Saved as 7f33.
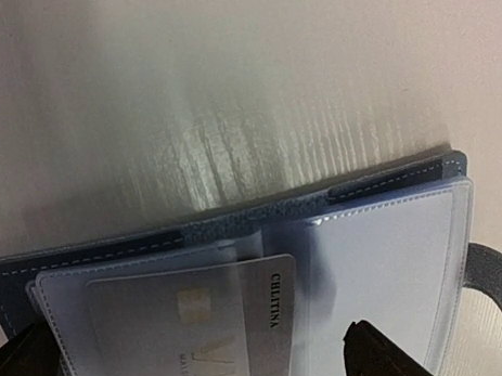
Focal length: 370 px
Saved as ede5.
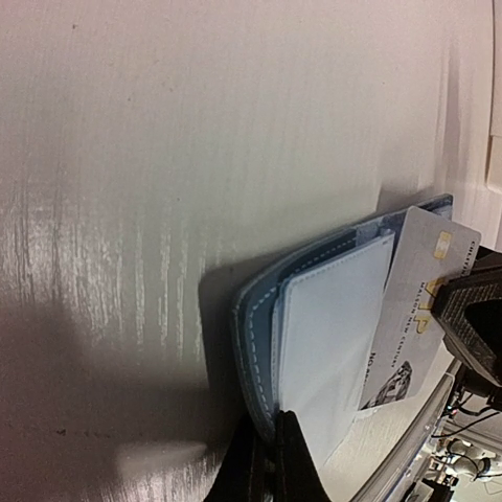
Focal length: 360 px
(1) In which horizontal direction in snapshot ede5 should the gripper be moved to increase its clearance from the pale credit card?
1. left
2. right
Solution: 1
